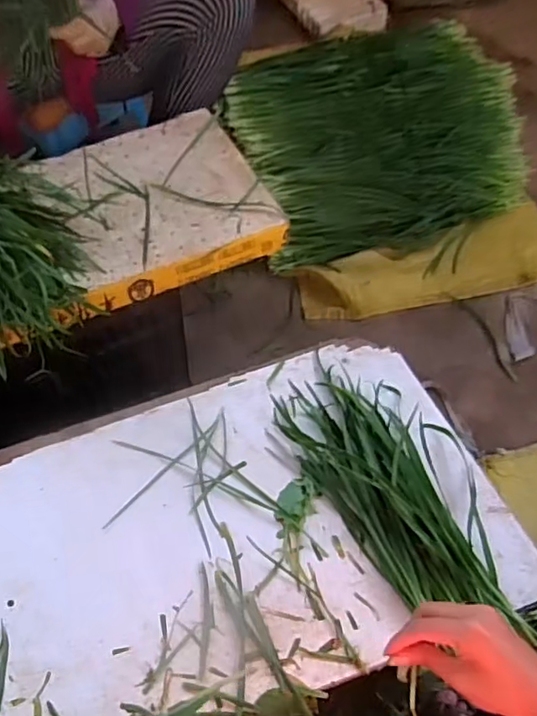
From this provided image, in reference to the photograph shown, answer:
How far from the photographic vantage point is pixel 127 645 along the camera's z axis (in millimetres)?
522

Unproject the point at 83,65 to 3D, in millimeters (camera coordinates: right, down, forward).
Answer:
(-336, -486, 1163)

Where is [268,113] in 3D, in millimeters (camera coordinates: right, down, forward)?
(-15, -457, 1351)

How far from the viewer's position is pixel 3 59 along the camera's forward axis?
1081 mm

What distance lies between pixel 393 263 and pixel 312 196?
20.6 centimetres

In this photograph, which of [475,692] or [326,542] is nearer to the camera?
[475,692]

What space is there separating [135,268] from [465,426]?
1.938ft

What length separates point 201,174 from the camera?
98.5 centimetres

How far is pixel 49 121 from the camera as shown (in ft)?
4.39

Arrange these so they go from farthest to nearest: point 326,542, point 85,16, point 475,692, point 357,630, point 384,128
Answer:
point 384,128, point 85,16, point 326,542, point 357,630, point 475,692

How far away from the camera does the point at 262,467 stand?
670mm

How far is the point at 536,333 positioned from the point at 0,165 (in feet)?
3.10

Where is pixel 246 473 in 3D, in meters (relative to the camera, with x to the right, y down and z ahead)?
(-0.027, 0.137, 0.664)

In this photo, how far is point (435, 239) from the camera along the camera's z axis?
131.8cm

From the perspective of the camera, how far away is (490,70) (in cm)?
143.1

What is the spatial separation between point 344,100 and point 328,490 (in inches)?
38.42

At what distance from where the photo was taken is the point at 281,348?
1.15 meters

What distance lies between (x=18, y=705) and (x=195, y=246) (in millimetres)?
643

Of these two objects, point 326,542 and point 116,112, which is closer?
point 326,542

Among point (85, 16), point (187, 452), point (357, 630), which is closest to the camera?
point (357, 630)

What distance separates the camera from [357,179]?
1307mm

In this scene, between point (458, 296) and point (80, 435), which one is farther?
point (458, 296)

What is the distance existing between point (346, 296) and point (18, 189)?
60.5cm
